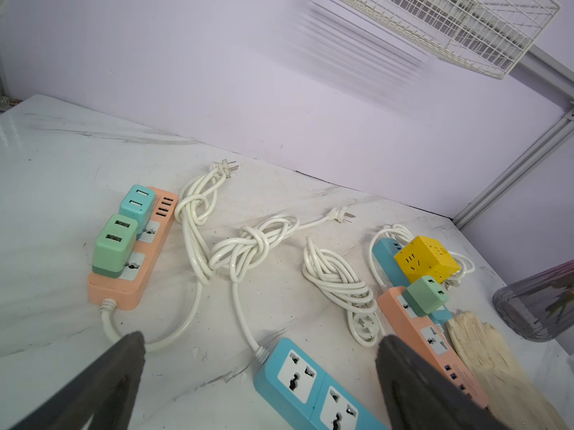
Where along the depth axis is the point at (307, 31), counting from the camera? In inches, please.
17.2 inches
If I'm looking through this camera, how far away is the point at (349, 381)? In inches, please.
11.9 inches
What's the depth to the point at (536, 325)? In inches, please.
20.4 inches
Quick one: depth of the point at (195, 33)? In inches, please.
16.0 inches
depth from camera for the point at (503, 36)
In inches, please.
18.6 inches
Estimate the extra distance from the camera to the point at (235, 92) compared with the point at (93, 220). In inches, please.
7.2 inches
